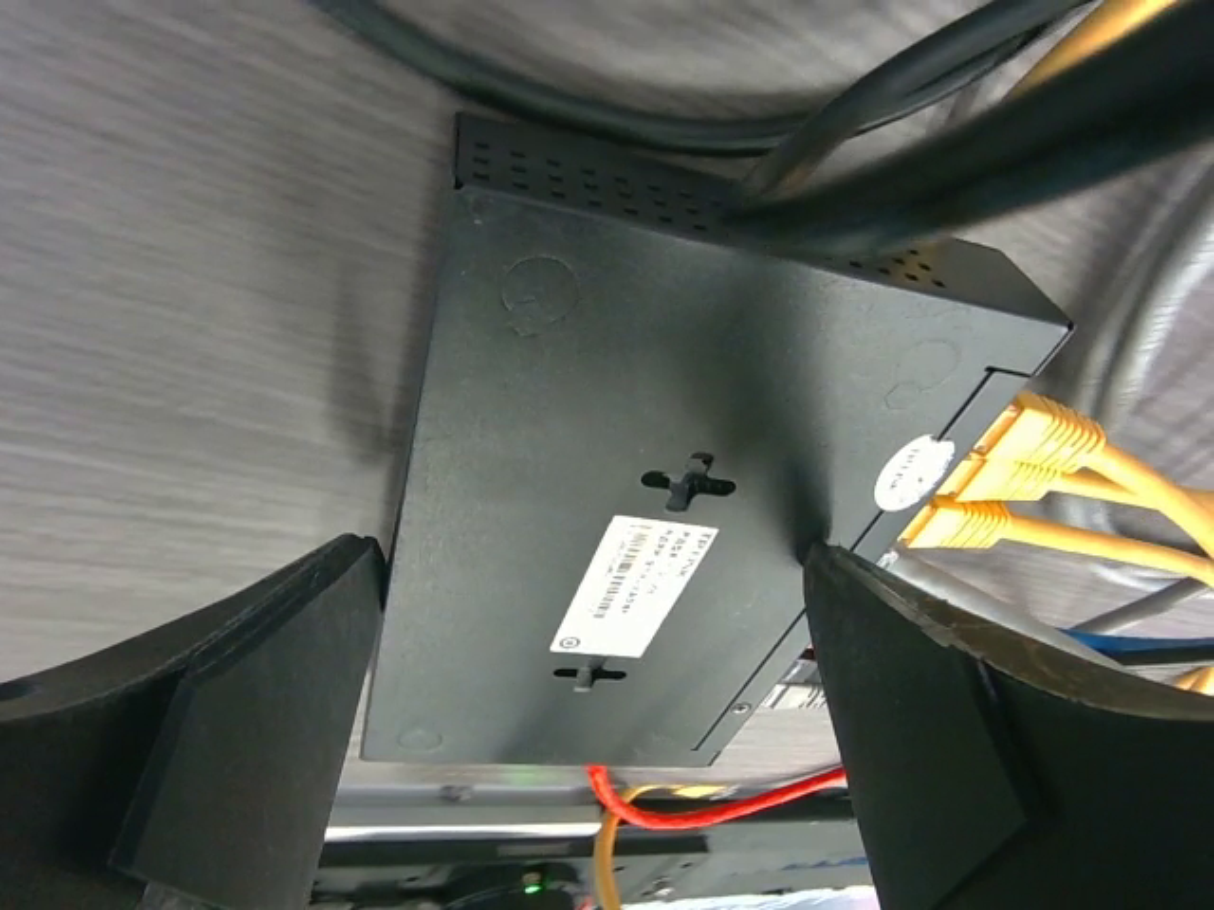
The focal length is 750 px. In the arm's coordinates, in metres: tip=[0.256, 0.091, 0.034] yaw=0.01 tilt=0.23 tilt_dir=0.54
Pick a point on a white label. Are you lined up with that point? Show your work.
White label: pixel (647, 558)
Spot straight below the gripper: (591, 550)
Gap right in the picture ≈ 0.009 m
Gap up in the picture ≈ 0.005 m
Picture right, in the arm's axes = (cos(yaw), sin(yaw)) = (cos(0.01), sin(0.01)) = (1.000, 0.010)
Picture up, in the arm's axes = (-sin(yaw), cos(yaw)) = (-0.010, 1.000)
Move = gap right × picture right + gap up × picture up = 0.009 × (1.000, 0.010) + 0.005 × (-0.010, 1.000) = (0.009, 0.005) m
Goal = tip + move = (0.256, 0.091) + (0.009, 0.005) = (0.265, 0.096) m
Distance to move = √(0.009² + 0.005²) = 0.010 m
Lined up (within 0.02 m)? 0.010 < 0.02, so yes
